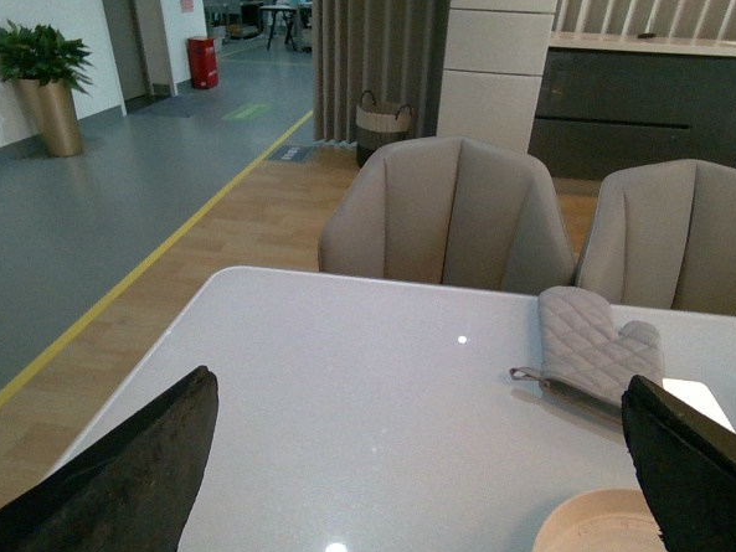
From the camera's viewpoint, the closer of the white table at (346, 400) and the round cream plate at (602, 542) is the round cream plate.
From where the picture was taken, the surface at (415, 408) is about fifty-six centimetres away.
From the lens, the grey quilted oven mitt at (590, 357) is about sixty centimetres away.
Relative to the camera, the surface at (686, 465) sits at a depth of eight centimetres.
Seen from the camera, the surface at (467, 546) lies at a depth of forty-one centimetres.
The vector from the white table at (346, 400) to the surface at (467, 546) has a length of twenty-one centimetres.
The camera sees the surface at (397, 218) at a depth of ninety centimetres.
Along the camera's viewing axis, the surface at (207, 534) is forty-two centimetres out.
